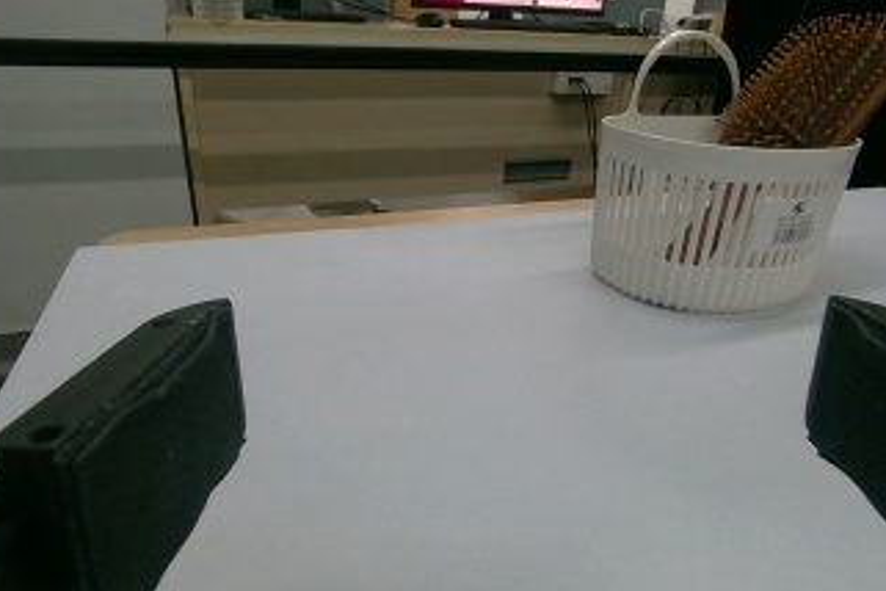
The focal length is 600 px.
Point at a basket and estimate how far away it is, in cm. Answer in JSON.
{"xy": [713, 216], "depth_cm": 33.1}
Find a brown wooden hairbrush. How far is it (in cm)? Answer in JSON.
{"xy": [812, 95], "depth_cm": 37.6}
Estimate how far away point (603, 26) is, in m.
1.795
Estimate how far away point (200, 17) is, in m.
1.251
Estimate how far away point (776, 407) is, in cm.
27.5
